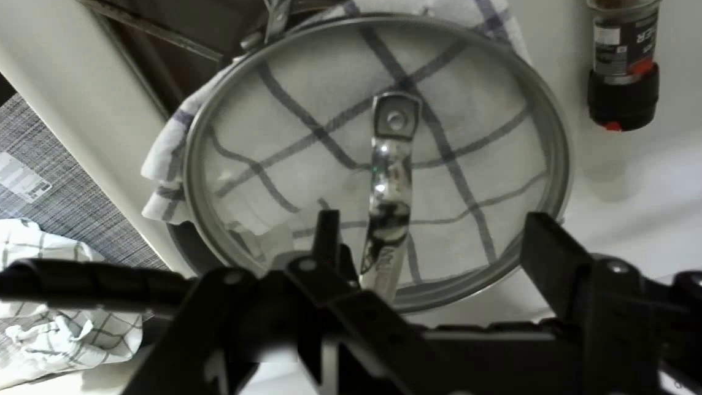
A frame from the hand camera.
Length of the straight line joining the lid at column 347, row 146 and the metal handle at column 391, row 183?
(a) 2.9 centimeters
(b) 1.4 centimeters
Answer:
(a)
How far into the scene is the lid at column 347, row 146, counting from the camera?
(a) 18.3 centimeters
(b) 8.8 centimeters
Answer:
(a)
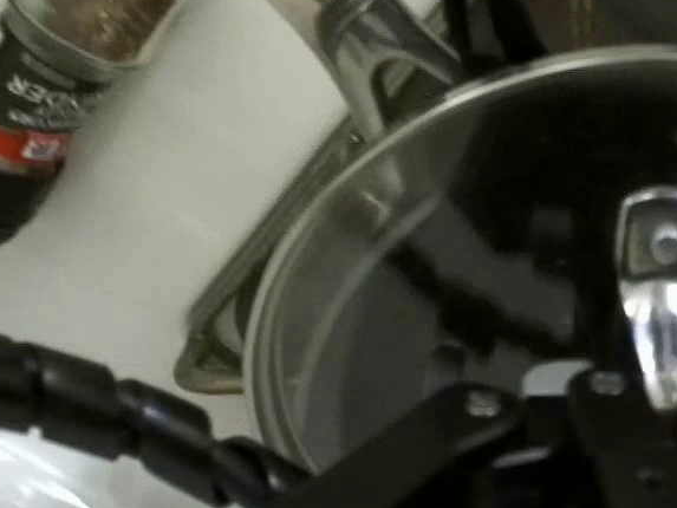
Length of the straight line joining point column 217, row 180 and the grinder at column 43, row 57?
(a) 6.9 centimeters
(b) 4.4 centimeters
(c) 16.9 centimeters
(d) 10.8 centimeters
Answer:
(a)
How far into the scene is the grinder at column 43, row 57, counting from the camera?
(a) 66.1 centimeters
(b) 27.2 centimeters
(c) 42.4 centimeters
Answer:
(b)
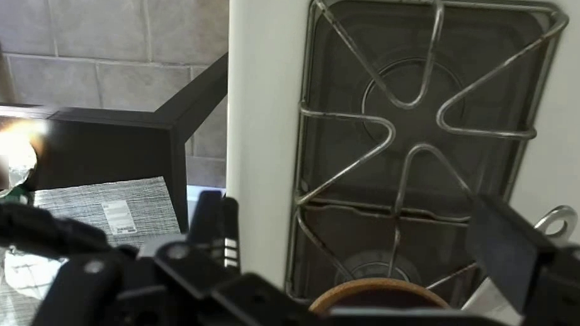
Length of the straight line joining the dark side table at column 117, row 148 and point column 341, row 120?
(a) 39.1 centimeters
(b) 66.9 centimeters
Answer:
(a)
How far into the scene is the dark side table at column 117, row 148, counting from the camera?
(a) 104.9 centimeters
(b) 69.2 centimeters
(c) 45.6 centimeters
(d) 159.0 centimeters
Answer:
(b)
